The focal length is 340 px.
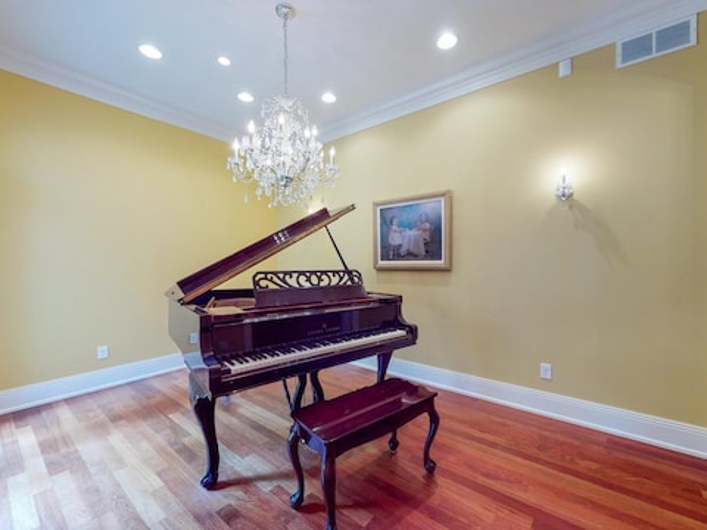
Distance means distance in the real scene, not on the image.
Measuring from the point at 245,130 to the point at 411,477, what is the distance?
4.50m

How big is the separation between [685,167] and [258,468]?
3.57m

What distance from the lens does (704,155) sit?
218 cm

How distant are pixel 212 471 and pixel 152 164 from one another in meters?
3.49

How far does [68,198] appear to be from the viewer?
355 cm

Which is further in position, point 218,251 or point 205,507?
point 218,251

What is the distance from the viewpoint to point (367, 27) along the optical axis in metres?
2.64

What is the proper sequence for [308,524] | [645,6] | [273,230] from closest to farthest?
[308,524] → [645,6] → [273,230]

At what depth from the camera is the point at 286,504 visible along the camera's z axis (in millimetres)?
1943

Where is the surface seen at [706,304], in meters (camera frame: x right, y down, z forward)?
(2.40, 0.27, 2.18)

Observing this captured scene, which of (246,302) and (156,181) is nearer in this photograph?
(246,302)

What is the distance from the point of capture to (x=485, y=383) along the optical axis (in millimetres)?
3196

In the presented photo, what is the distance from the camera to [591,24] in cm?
250

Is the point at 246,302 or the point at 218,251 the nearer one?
the point at 246,302

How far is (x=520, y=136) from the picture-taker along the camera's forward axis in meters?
2.98

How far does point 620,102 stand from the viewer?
8.15 ft

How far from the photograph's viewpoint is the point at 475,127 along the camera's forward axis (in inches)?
129

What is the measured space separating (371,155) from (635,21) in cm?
258

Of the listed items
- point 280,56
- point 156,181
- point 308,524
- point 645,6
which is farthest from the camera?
point 156,181

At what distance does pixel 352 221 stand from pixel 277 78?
1767 mm

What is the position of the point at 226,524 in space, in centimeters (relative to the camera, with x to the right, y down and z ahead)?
(-66, 136, 182)

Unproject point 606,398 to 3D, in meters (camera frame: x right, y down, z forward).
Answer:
(1.99, 1.05, 2.55)

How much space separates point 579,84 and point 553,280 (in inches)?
63.5
